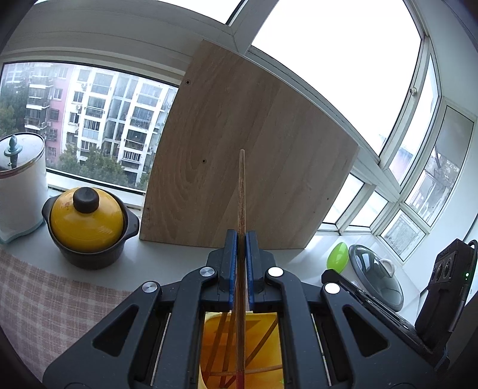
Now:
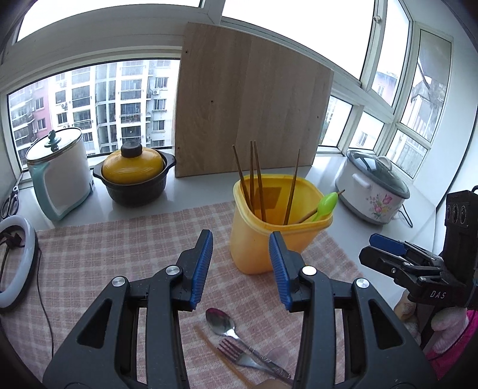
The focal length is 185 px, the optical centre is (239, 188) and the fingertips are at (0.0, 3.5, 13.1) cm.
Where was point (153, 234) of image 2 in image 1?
[94, 313]
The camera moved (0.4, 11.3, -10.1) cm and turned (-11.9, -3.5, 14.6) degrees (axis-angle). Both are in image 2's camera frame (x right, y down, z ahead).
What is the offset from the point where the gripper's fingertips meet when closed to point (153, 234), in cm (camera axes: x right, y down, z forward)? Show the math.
In image 1: (94, 313)
Lens distortion: too large to triangulate
Depth ≈ 32.0 cm
Right of the camera ≈ -16.7 cm
Down from the camera ≈ 8.8 cm
From the fingertips = (right, down, depth) - fingertips = (-16.7, 8.8, 32.0) - (0.0, 3.5, 13.1) = (-16.7, 5.3, 18.9) cm
Between the fingers? no
